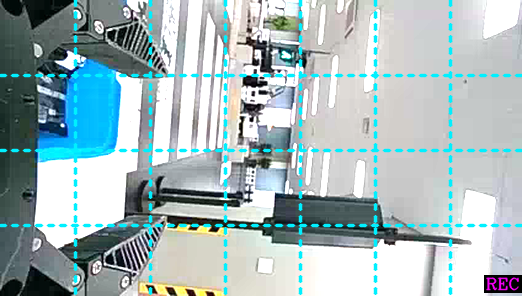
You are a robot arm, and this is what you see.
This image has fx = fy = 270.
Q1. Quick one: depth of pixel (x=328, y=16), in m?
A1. 7.63 metres.

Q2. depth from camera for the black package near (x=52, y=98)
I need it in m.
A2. 0.39 metres.

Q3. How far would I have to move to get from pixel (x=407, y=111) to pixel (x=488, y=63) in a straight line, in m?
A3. 1.12 metres.

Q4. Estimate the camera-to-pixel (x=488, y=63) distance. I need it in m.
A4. 2.01 metres.

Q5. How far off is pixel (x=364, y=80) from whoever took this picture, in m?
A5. 4.50 metres.

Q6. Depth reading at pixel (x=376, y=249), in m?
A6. 2.38 metres.

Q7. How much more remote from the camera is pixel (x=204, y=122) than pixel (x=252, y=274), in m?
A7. 2.17 metres.

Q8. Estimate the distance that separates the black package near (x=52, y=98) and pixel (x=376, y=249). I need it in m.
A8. 2.60 metres.

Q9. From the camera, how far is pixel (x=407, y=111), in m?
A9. 3.11 metres.

